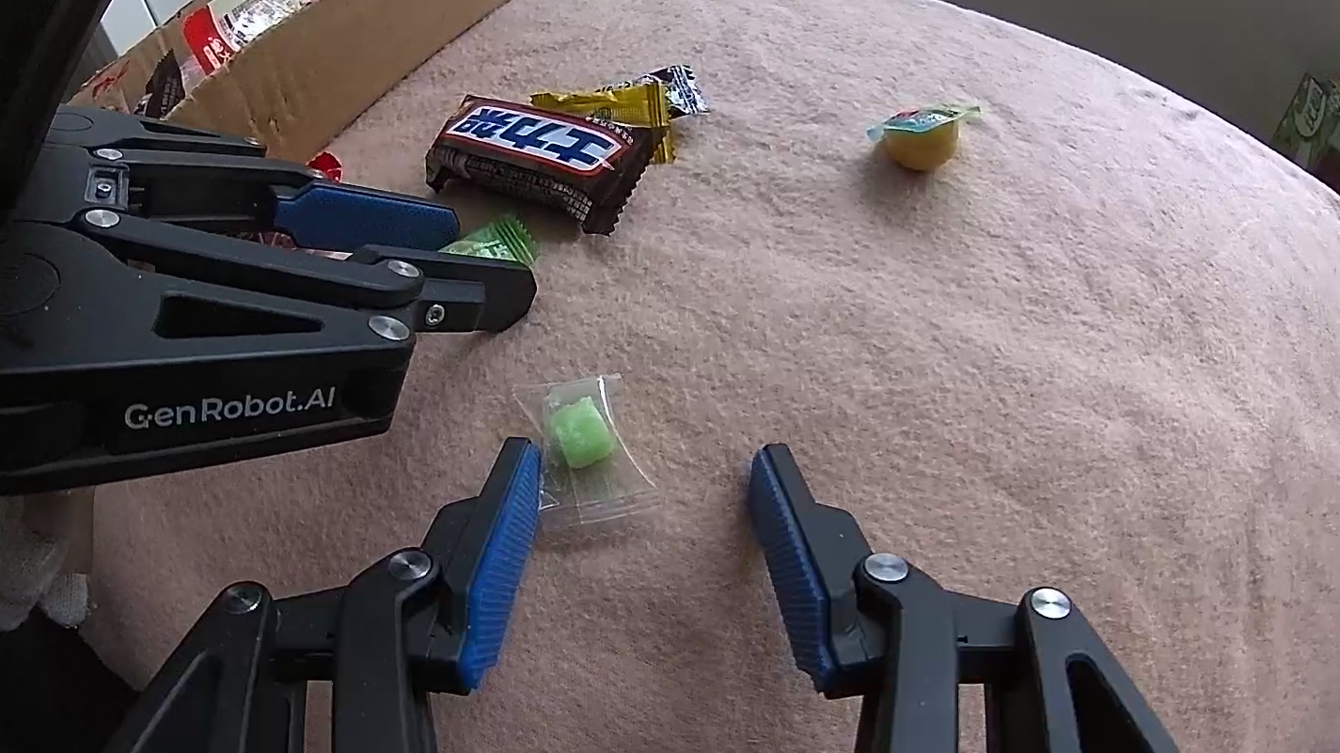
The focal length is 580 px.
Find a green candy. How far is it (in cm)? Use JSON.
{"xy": [581, 433], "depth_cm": 12.3}
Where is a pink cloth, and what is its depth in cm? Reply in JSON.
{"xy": [1088, 356], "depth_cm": 13.2}
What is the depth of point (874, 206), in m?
0.172
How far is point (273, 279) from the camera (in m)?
0.082
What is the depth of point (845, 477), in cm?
12.1
